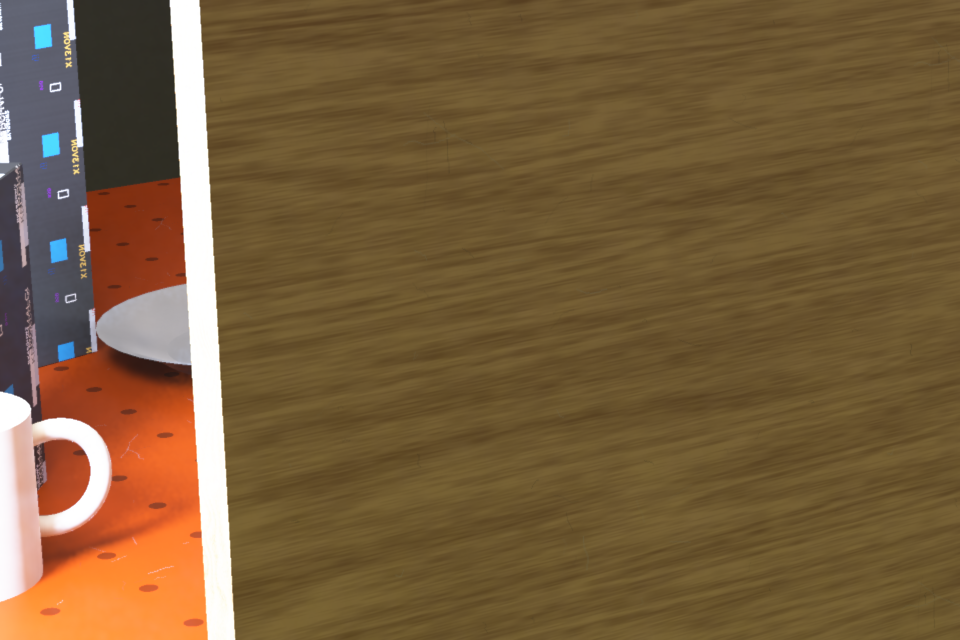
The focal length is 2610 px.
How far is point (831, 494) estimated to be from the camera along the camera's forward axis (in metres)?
0.92

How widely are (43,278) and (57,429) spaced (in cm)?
32.2

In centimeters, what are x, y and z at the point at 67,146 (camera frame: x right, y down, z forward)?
(-24.0, -10.1, 151.8)

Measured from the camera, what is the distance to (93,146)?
14.329 feet

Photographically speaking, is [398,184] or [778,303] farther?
[778,303]

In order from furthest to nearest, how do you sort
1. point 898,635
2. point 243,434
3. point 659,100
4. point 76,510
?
point 76,510, point 898,635, point 659,100, point 243,434

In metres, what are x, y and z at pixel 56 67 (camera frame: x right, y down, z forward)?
(-0.244, -0.145, 1.502)

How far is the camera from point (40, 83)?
1496 millimetres

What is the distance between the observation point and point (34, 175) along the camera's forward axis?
4.939 ft

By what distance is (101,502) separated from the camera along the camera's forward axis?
123.3 cm

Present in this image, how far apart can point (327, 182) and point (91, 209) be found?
1.14 metres

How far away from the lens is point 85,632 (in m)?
1.16

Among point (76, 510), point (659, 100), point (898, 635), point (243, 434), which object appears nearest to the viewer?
point (243, 434)

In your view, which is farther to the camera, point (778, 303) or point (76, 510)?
point (76, 510)

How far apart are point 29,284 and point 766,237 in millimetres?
540

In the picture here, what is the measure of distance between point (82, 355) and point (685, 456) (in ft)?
2.42

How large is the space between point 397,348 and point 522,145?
0.246 feet

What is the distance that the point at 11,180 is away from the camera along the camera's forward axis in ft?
4.21

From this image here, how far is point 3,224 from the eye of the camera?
1.27 metres

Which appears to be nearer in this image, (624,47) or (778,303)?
(624,47)

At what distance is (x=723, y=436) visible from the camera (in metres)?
0.89

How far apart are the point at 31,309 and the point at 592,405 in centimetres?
53.0

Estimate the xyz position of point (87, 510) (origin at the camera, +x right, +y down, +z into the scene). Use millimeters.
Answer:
(-185, 90, 1231)
